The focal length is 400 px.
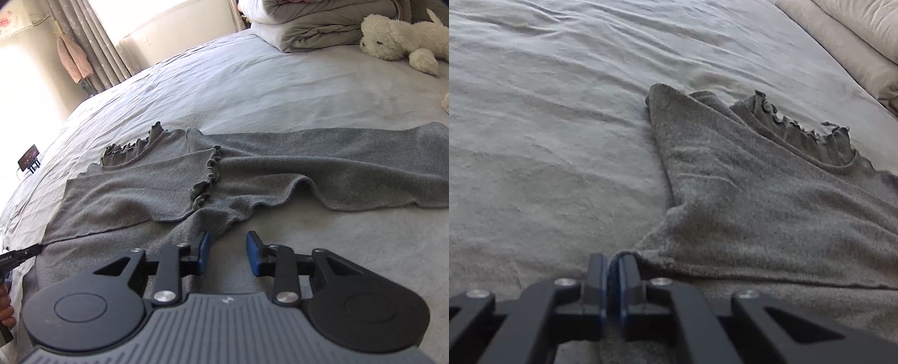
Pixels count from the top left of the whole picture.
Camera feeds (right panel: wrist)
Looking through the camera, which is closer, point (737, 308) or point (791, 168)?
point (737, 308)

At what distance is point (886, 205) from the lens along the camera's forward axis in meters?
0.343

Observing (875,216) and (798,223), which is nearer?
(798,223)

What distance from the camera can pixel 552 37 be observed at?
0.312m

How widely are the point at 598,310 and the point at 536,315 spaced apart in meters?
0.019

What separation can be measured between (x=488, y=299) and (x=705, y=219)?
130 mm

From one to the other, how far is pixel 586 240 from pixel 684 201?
0.055 meters

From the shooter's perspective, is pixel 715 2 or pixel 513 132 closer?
pixel 513 132

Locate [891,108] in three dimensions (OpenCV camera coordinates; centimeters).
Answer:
(43.8, -13.9, 70.3)

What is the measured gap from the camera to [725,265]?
0.189 m

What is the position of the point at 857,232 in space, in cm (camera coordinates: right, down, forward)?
(13.6, 3.7, 27.1)

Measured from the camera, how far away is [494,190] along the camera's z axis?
0.171m

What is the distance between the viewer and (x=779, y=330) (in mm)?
81

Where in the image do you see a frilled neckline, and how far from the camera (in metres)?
(837, 147), 0.374 metres

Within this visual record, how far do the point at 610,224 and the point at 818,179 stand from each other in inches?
7.69

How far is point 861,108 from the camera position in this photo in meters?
0.590

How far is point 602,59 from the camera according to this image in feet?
1.037

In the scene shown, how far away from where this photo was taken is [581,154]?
0.217 metres
